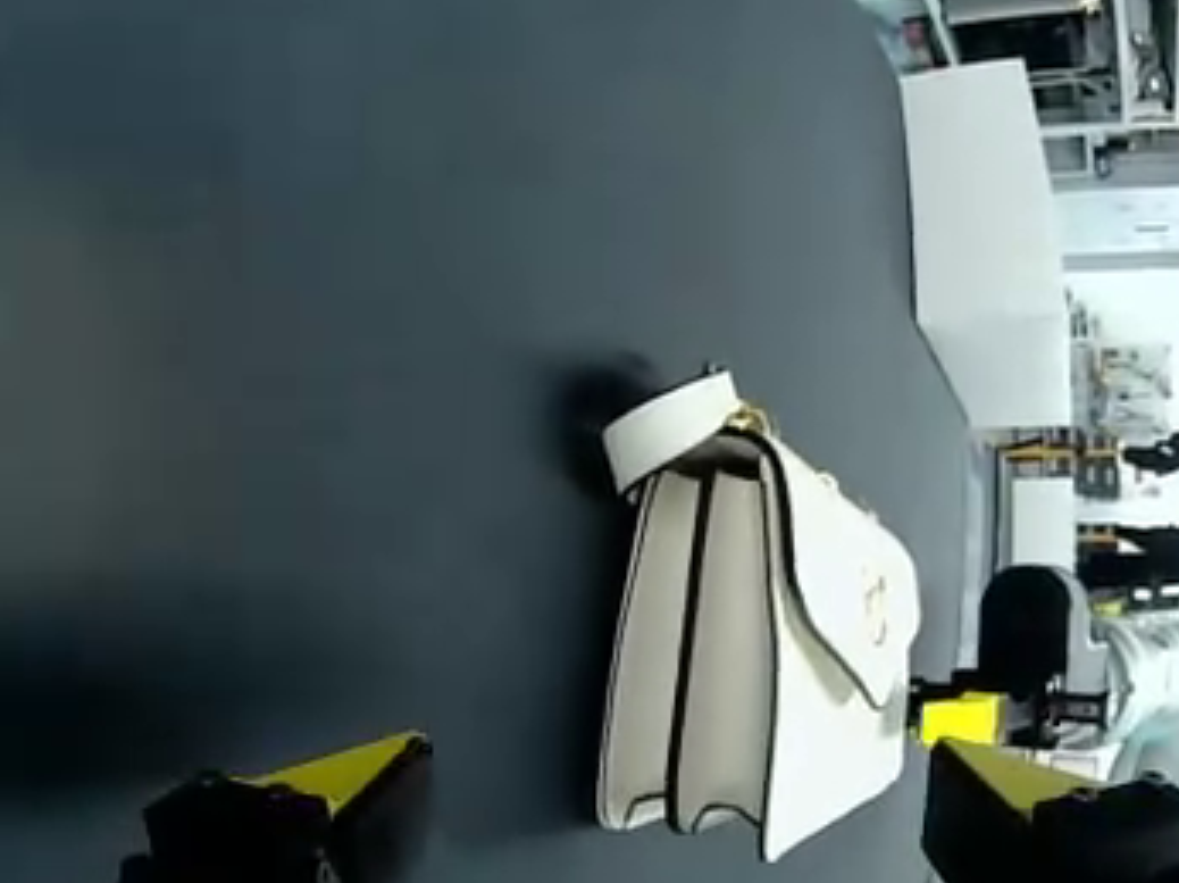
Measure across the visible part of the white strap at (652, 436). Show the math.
Actual size ~ 4.6 cm
Edge pixels: (610, 464), (730, 386)
Apparent size = sqrt((730 - 610)**2 + (464 - 386)**2) = 143 px
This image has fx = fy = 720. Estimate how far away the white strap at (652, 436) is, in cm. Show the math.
Depth = focal length * actual size / apparent size = 720 * 4.6 / 143 = 23.2 cm
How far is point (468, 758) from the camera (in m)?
0.185
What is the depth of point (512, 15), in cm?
19.2
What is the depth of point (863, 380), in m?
0.497
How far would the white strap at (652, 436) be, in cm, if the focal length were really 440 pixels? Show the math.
Depth = focal length * actual size / apparent size = 440 * 4.6 / 143 = 14.2 cm
